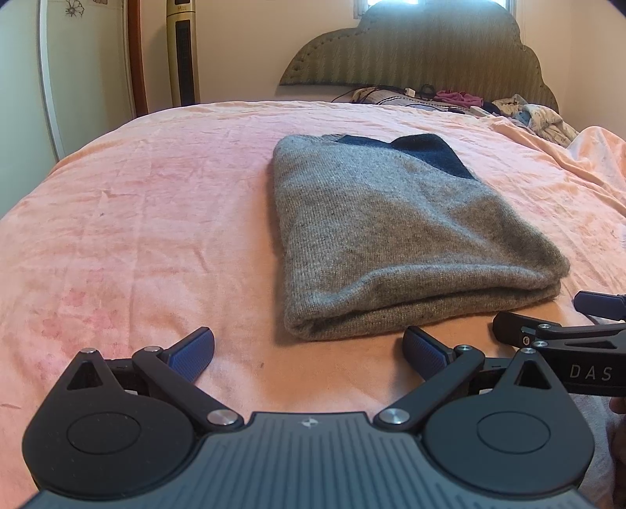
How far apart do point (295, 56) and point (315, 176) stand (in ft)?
4.480

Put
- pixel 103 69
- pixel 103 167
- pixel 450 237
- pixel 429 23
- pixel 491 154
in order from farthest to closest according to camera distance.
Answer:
1. pixel 429 23
2. pixel 103 69
3. pixel 491 154
4. pixel 103 167
5. pixel 450 237

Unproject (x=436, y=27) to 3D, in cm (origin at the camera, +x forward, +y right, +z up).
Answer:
(109.1, 69.0, 126.1)

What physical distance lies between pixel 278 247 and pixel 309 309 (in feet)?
0.259

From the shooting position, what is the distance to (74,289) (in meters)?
0.159

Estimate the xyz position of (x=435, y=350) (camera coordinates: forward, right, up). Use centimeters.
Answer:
(10.3, 5.0, -3.5)

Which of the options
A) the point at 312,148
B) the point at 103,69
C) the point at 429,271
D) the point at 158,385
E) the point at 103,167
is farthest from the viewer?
the point at 103,69

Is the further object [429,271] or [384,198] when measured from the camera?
[384,198]

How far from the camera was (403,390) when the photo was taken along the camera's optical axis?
4.82 inches

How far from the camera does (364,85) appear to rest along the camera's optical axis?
130.7 centimetres

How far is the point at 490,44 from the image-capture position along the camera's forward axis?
1.123 m

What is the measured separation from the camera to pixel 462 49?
1.164 meters

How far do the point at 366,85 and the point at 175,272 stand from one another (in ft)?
4.947

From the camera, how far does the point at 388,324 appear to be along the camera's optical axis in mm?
144

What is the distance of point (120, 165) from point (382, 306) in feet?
1.317

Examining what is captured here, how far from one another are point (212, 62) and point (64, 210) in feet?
4.277

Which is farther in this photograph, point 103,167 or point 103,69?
point 103,69

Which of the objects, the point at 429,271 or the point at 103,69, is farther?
the point at 103,69

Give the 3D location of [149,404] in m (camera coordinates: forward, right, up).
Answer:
(0.058, -0.039, -0.035)

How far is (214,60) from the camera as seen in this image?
3.757 ft

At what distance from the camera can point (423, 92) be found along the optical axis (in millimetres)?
1319

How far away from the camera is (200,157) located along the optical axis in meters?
0.348

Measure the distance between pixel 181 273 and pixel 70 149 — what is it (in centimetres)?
95.7
